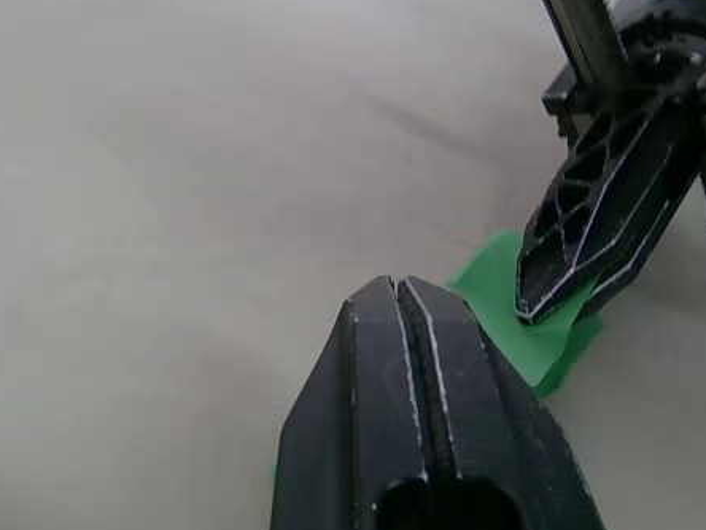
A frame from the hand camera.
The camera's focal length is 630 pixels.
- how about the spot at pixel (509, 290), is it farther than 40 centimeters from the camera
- Nope.
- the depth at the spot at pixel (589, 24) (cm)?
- Around 17.1 centimeters.
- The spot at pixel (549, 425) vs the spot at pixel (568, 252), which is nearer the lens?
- The spot at pixel (549, 425).
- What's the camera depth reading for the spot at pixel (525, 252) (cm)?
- Around 16.9 centimeters.
